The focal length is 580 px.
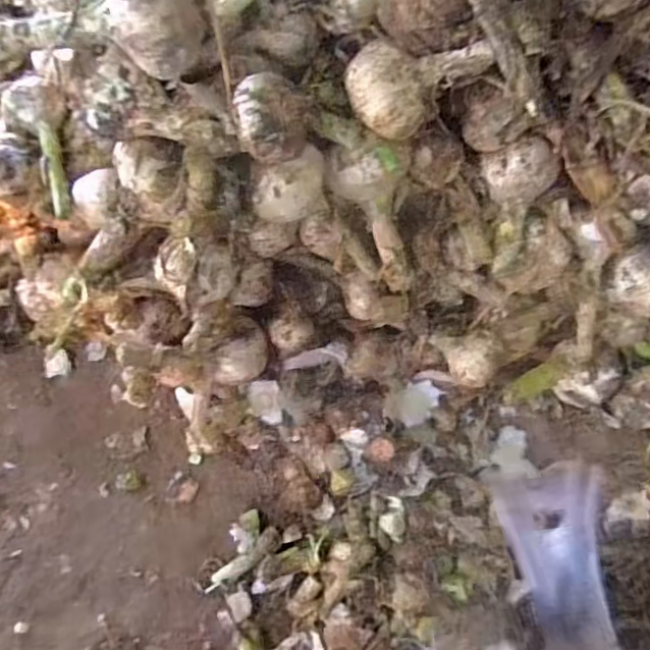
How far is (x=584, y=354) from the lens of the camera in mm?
416

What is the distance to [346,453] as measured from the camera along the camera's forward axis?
1.567ft

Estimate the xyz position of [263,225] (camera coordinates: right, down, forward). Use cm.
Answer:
(-4.2, -6.8, 39.6)

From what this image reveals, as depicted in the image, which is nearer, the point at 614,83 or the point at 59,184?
the point at 614,83

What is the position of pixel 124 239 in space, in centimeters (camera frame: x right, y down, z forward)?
(-14.1, -6.0, 40.5)

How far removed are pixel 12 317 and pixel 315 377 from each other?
0.282m

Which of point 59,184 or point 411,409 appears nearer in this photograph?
point 59,184

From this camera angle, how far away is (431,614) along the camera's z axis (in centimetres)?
42.1

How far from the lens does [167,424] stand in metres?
0.506

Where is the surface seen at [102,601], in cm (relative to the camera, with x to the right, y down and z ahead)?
(-18.8, 23.3, 48.3)

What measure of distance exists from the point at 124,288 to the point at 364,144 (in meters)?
0.205

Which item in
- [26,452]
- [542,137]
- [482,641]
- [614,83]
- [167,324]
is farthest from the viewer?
[26,452]

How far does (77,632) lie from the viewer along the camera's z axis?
19.06 inches

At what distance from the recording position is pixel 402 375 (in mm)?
470

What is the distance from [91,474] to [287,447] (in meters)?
0.182

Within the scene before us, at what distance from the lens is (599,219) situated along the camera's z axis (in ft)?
1.304

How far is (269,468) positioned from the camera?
0.497 meters

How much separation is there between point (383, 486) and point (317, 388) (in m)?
0.096

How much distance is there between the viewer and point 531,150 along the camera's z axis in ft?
1.219

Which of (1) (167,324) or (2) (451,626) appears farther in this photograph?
(1) (167,324)

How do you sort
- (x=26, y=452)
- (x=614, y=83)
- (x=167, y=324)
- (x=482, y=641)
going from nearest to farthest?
1. (x=614, y=83)
2. (x=482, y=641)
3. (x=167, y=324)
4. (x=26, y=452)

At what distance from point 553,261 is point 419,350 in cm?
11.7

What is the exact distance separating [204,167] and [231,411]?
0.194 meters
